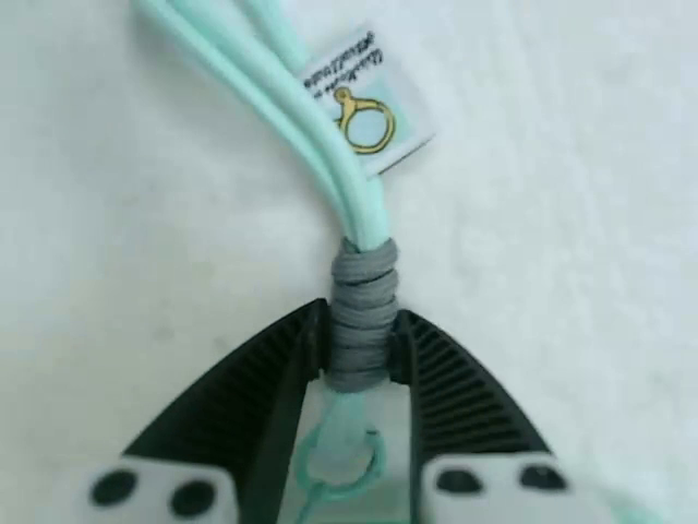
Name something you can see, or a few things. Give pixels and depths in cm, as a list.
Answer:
- gold clasp (365, 115): 12.8 cm

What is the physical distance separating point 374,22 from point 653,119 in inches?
3.03

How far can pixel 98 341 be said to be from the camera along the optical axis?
141 millimetres

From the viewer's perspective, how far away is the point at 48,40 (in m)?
0.131

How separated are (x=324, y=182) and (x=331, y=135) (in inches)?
0.47

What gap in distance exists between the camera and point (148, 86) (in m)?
0.130

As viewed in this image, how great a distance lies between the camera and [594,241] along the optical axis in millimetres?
134

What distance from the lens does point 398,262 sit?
0.460 feet

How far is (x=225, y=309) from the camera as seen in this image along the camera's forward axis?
0.137m

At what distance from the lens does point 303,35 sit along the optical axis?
133mm

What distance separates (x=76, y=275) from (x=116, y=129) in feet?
0.140

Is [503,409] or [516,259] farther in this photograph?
[516,259]

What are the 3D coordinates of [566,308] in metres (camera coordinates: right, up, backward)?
(0.058, -0.013, -0.137)

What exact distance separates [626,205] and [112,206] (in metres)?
0.139

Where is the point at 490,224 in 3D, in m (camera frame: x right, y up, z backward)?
(0.037, 0.011, -0.136)

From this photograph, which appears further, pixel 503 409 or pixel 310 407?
pixel 310 407

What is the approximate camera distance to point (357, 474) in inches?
5.83
